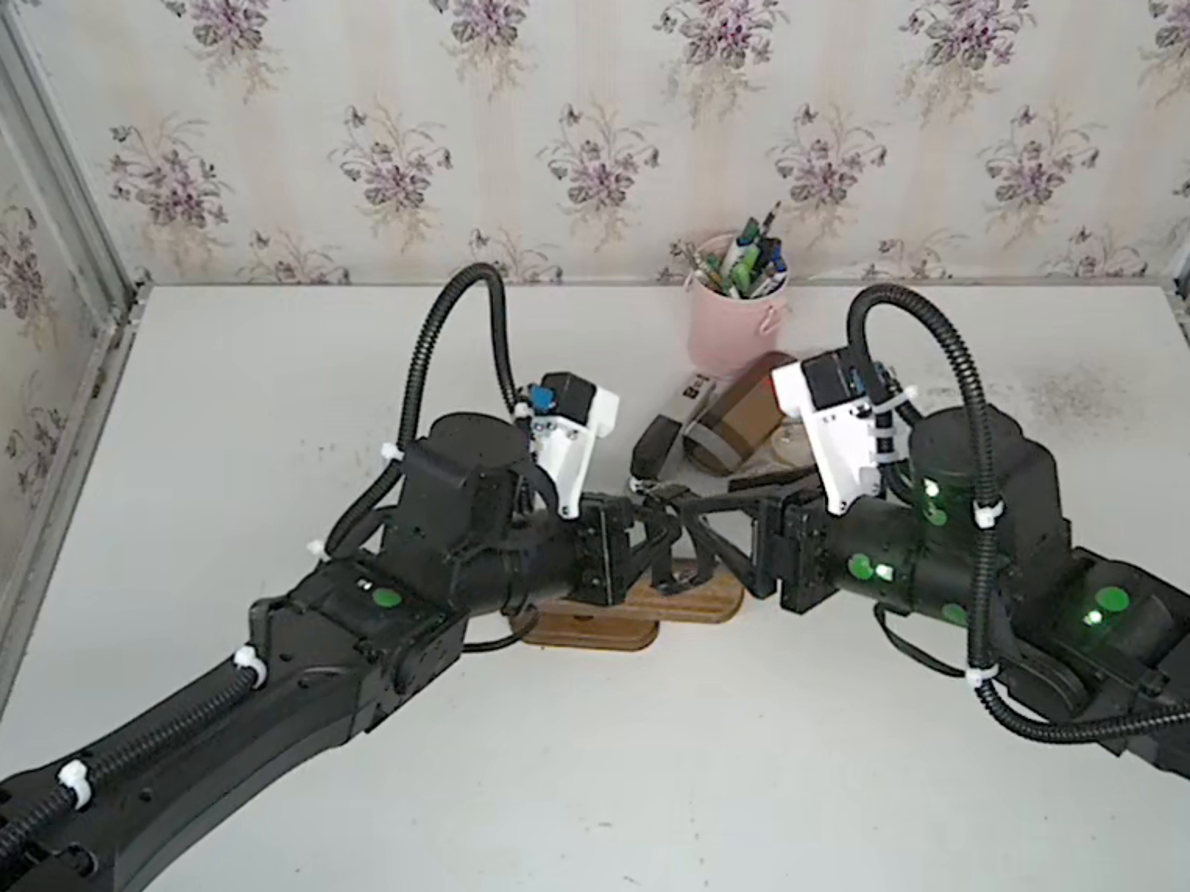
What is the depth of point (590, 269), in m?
1.23
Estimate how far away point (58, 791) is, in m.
0.44
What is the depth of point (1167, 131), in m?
1.13
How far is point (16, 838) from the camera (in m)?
0.43
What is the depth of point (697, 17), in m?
1.04
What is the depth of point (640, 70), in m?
1.07
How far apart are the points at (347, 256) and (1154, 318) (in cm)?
86.2
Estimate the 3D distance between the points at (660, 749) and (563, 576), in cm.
27.1
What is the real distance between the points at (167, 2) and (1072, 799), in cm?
100.5
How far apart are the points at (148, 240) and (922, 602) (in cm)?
92.5
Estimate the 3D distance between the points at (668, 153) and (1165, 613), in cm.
72.9
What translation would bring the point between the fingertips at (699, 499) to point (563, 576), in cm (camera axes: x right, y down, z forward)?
-8.5, 4.5, -2.6
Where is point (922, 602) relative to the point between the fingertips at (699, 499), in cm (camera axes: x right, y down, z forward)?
11.3, 4.5, -11.2
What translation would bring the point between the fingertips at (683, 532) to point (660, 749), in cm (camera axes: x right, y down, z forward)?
-1.3, 18.5, 11.3
